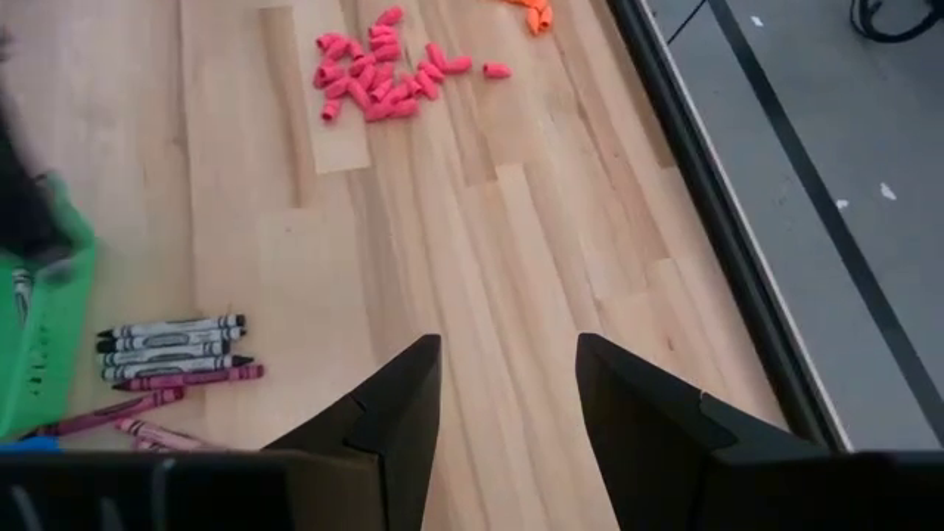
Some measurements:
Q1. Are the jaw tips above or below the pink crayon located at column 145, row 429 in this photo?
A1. above

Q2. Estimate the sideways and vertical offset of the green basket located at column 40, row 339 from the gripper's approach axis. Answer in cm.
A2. left 25.1, down 7.6

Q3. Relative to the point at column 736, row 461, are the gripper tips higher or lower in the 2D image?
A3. higher

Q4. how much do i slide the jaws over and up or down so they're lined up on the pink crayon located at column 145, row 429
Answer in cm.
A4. left 20.9, down 13.9

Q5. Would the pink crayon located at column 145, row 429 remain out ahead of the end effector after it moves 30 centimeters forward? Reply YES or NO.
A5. NO

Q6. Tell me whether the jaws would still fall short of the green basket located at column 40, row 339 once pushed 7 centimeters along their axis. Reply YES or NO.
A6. YES

